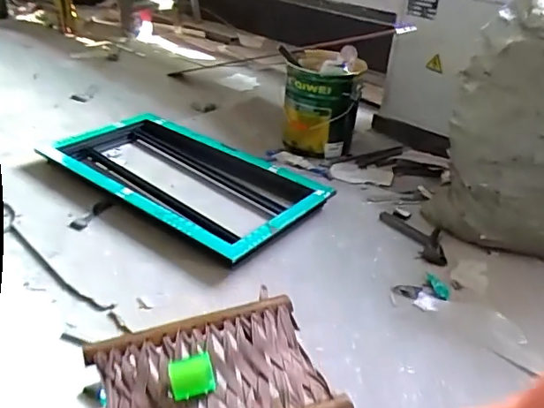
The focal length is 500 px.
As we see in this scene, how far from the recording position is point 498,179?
4.296 feet

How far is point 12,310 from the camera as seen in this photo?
117.2 cm

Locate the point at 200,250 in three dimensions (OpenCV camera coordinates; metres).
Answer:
(-0.194, 0.126, 1.371)

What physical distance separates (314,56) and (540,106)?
97.6cm

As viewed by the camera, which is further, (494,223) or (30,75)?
(30,75)

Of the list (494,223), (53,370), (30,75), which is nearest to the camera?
(53,370)

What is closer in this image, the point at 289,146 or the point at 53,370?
the point at 53,370

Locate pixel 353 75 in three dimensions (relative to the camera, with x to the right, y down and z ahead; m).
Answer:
(0.283, -0.445, 1.742)

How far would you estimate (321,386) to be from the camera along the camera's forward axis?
0.686 meters

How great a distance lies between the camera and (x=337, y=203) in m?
1.606

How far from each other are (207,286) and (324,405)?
2.219 feet

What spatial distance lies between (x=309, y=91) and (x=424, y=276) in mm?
762

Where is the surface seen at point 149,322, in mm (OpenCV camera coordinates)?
(-279, 271, 1149)

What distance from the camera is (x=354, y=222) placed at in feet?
5.126

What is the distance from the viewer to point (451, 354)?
1.126 metres

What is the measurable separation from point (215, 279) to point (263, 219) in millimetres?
326

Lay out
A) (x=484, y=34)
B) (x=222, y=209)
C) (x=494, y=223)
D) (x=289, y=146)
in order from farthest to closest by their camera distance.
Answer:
(x=289, y=146) → (x=222, y=209) → (x=494, y=223) → (x=484, y=34)

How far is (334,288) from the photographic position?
1301mm

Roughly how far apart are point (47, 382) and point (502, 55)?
1.245m

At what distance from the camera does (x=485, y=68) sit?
1299mm

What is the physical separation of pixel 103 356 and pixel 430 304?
84.8 centimetres

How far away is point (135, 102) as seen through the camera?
2.233 metres
